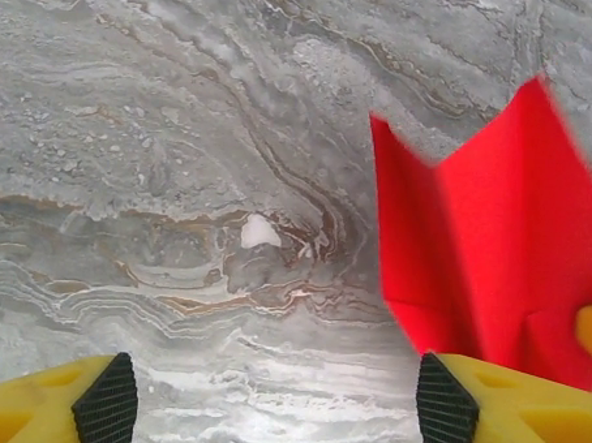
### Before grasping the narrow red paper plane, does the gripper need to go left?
no

